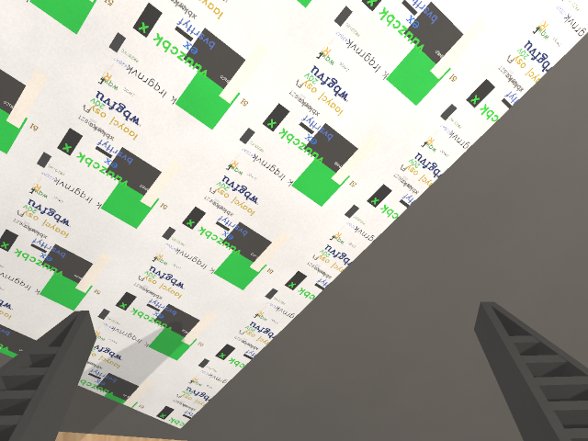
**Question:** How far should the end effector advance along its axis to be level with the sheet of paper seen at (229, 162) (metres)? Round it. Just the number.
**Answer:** 0.07

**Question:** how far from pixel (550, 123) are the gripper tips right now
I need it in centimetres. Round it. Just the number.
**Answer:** 13

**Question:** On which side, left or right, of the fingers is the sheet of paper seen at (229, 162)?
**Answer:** left

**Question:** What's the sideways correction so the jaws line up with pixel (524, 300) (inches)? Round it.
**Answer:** right by 4

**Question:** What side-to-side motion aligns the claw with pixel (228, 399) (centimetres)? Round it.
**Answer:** left by 3

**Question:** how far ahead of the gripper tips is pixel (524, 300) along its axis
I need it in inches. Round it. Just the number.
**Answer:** 3

